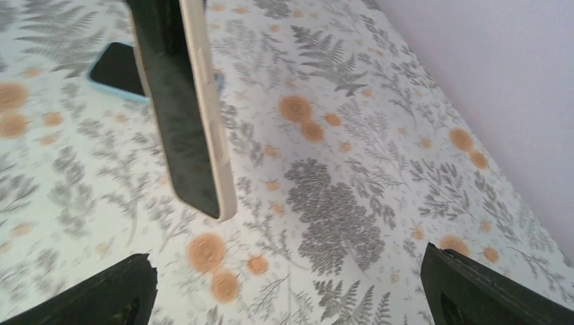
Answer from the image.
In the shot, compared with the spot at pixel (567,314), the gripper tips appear higher.
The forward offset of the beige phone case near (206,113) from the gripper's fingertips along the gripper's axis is 3 inches.
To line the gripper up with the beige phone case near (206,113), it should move 2 inches left and 1 inch up.
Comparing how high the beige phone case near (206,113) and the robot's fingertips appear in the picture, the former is higher.
